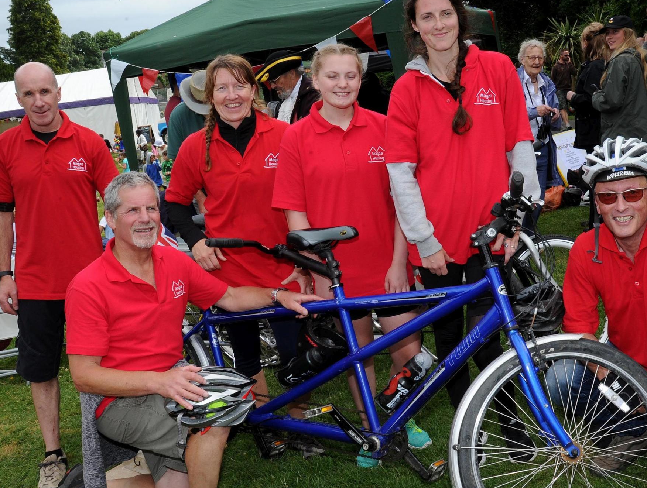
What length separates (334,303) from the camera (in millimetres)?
2997

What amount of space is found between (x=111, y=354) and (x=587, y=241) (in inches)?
82.5

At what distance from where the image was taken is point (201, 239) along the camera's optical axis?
360 cm

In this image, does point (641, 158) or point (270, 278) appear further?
point (270, 278)

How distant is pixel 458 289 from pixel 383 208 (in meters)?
0.68

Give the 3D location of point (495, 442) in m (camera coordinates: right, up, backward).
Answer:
(0.86, -1.00, -3.40)

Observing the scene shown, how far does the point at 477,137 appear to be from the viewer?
9.78 ft

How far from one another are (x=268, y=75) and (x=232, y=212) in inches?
77.2

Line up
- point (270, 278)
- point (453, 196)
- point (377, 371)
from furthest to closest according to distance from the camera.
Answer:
point (377, 371), point (270, 278), point (453, 196)

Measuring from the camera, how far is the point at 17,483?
3836 millimetres

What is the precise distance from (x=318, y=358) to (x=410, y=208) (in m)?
0.80

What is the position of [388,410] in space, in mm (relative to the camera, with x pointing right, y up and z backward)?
(291, -742, -3052)

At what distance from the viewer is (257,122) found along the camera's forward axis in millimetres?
3524

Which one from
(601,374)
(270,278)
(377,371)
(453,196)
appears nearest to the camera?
(601,374)

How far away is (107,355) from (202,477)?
65 centimetres

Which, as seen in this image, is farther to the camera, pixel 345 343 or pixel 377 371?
pixel 377 371

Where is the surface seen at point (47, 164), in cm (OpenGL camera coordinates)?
(-140, 41, -361)

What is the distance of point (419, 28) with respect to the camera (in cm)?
301

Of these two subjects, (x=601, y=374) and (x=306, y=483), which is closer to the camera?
(x=601, y=374)

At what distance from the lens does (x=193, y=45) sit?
21.5ft

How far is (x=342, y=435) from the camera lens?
3.07 metres

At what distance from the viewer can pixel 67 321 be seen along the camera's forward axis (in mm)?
2882

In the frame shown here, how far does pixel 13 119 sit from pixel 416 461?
3035 cm
